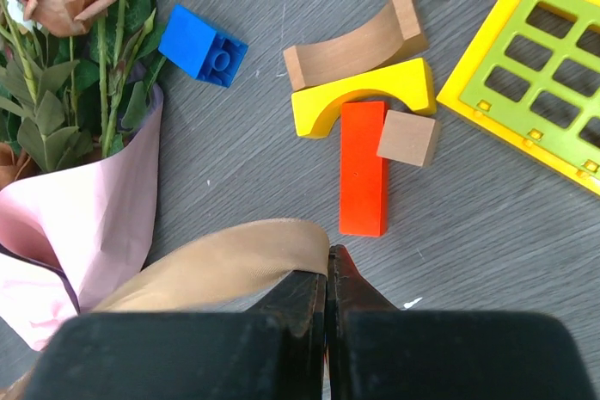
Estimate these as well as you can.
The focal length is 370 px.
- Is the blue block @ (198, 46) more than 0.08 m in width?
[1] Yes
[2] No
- [2] No
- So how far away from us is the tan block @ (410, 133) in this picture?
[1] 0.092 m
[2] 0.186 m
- [2] 0.186 m
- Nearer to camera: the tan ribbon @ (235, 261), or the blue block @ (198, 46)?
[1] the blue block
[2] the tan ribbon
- [2] the tan ribbon
